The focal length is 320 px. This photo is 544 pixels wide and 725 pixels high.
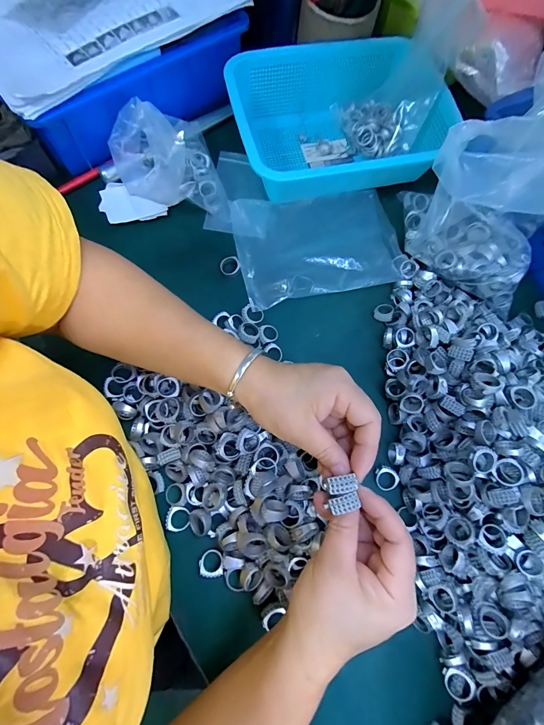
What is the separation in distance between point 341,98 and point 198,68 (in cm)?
19.6

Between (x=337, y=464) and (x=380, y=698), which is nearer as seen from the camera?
(x=337, y=464)

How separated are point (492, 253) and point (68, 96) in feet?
1.611

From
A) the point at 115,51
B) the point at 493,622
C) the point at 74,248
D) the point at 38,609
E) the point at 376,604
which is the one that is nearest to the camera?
the point at 38,609

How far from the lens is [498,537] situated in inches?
11.70

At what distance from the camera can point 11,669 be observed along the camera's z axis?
0.461ft

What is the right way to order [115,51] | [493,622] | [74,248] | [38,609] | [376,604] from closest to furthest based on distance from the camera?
1. [38,609]
2. [376,604]
3. [74,248]
4. [493,622]
5. [115,51]

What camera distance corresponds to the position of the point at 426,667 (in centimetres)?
30.1

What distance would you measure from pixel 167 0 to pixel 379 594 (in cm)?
60.7

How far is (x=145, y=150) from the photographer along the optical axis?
40.3 cm

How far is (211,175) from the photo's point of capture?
0.418 m

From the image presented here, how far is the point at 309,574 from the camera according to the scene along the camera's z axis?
0.719 ft

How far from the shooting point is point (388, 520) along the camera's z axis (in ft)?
0.717

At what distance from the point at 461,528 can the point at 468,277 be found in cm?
27.6

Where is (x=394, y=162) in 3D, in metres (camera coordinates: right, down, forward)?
(0.141, -0.231, 0.374)

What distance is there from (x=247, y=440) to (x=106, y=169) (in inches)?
14.73

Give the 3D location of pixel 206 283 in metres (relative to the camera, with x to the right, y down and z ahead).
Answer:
(-0.079, -0.095, 0.391)

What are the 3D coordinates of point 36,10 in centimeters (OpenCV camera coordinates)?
(-26.4, -39.4, 36.4)

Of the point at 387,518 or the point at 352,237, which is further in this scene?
the point at 352,237

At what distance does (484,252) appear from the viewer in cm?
37.2

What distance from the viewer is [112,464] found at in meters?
0.214

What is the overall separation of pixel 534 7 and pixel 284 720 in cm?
78.2
